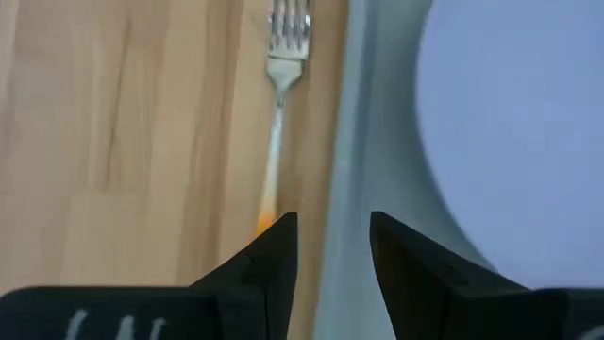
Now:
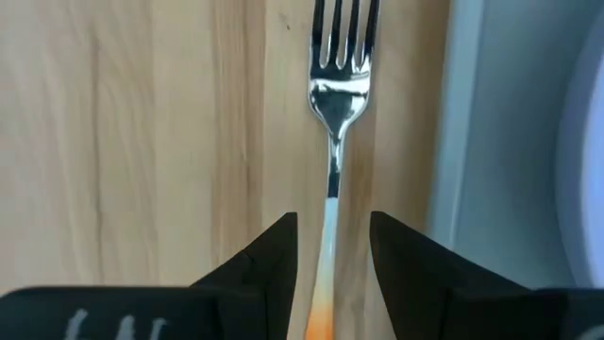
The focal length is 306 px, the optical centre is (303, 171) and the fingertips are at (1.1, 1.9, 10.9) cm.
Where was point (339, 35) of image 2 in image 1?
[287, 28]
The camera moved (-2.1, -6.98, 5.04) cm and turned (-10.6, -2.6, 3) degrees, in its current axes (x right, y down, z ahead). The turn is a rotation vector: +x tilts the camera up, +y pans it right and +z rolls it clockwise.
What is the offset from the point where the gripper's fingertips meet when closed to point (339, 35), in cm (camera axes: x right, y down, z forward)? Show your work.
Match in image 1: (287, 28)
Lens distortion: small
Corrected for the turn = (287, 28) rotated by (10.6, 2.6, -3) degrees = (290, -47)
Parallax in y = -47 - 35 = -82 px
Pixels from centre = -47 - 171 = -218 px
Depth = (focal length × move down - pixels from centre × move ahead) / parallax = (306 × (-6.98) - (-218) × 5.04) / (-82) = (-2135.88 - (-1098.72)) / (-82) = -1037.16 / (-82) = 12.6 cm
Right of the camera = (x - centre x) × depth / focal length = (339 - 303) × 12.6 / 306 = 1.5 cm
Down from the camera = (y - centre y) × depth / focal length = (35 - 171) × 12.6 / 306 = -5.6 cm
Offset = (right, down, depth) - fingertips = (1.5, -5.6, 12.6) - (1.1, 1.9, 10.9) = (0.4, -7.5, 1.7) cm
Between the fingers? no
